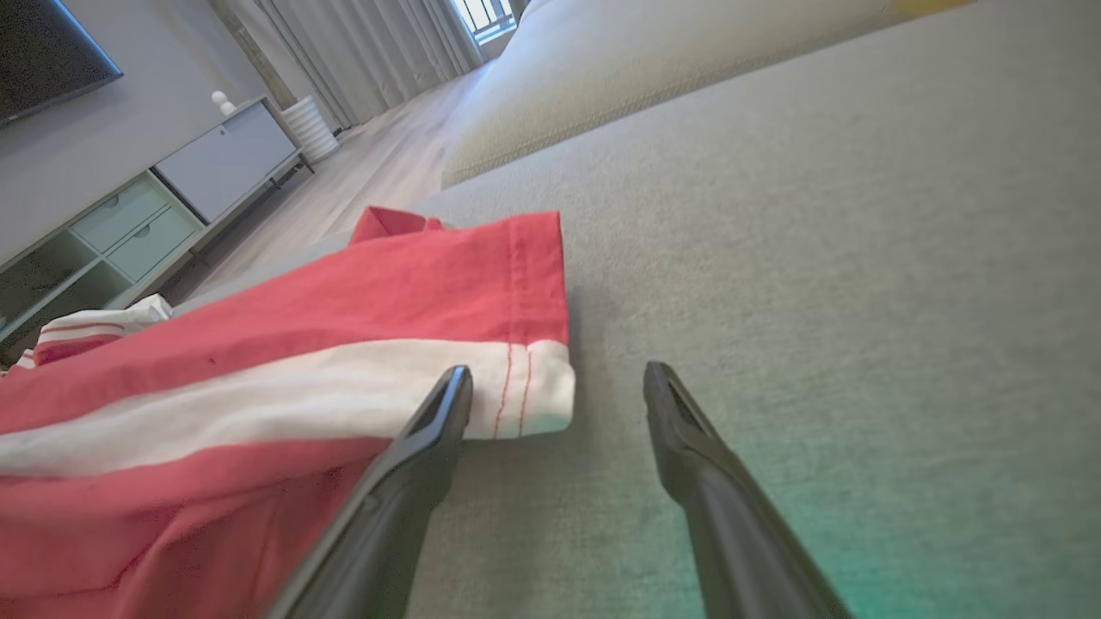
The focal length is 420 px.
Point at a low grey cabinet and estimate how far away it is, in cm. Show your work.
Pixel: (130, 216)
Opposite edges: (108, 195), (165, 279)
Size in the image = √((165 - 108)² + (279 - 195)²) = 102 px
Actual size ≈ 38.7 cm
Distance = focal length × actual size / size in the image = 420 × 38.7 / 102 = 159.4 cm
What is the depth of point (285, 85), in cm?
282.8
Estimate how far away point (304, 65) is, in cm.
322.7
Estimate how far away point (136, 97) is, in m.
2.101
